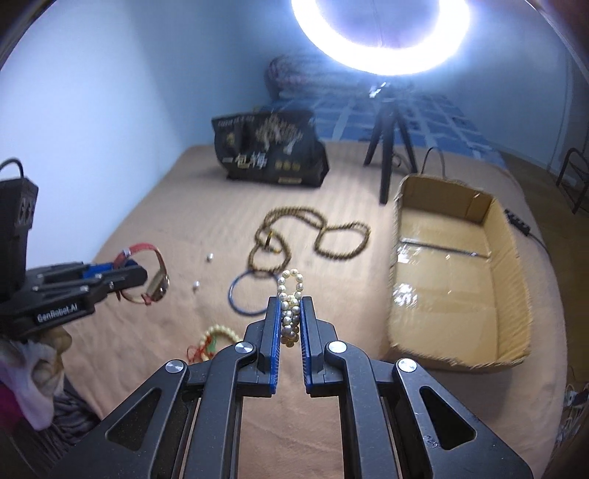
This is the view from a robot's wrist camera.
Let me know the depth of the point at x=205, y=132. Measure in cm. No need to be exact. 71 cm.
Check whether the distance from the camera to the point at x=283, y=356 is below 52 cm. Yes.
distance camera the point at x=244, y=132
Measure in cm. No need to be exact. 40 cm.
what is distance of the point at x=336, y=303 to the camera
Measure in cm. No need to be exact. 26 cm.
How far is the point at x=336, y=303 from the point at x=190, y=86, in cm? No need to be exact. 79 cm.
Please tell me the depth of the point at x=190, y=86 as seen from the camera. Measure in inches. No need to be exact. 23 in.
